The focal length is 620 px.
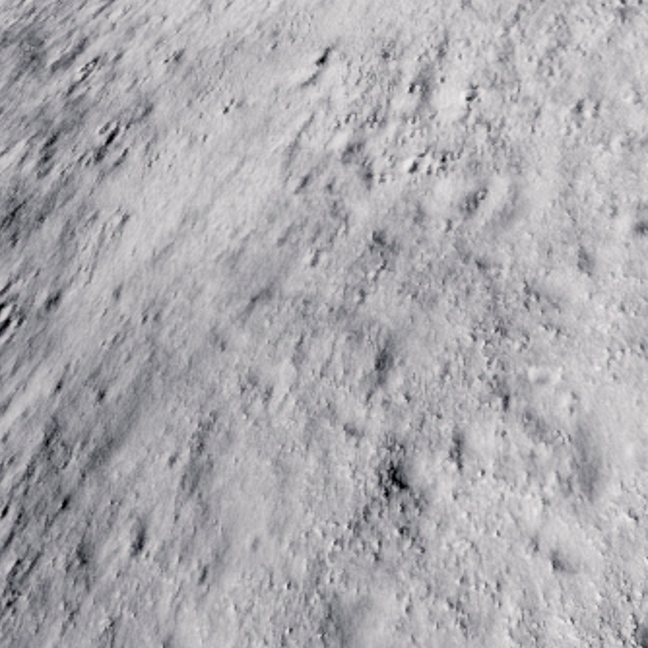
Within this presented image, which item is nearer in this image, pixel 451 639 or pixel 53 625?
pixel 451 639

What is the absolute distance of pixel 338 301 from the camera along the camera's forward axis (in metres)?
13.3

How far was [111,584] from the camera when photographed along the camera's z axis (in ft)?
36.6

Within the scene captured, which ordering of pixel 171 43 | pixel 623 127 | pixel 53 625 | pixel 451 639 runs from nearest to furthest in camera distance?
pixel 451 639
pixel 53 625
pixel 623 127
pixel 171 43

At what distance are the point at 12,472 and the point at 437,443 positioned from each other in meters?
9.11

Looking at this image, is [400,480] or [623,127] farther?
[623,127]

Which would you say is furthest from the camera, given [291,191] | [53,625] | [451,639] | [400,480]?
[291,191]

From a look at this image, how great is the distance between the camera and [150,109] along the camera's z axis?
2331 cm

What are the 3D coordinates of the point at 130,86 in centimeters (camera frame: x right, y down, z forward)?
(-773, -979, 2549)

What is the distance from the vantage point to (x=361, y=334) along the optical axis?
488 inches

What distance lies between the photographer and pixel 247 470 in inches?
454

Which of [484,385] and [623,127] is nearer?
[484,385]

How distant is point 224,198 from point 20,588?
10229mm

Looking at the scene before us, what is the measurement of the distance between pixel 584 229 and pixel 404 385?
4.54 m

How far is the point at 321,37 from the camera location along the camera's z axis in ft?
70.4

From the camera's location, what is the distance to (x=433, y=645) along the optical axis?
8267mm

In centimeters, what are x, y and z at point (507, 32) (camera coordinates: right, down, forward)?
(526, -837, 1654)

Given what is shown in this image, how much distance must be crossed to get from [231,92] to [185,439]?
13.7 metres

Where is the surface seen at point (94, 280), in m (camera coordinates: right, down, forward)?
(-6.14, -1.29, 17.69)

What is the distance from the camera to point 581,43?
14.6 meters

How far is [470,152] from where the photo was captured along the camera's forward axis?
561 inches

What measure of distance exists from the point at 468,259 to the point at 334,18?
14125 mm

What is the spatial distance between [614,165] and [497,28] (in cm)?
746
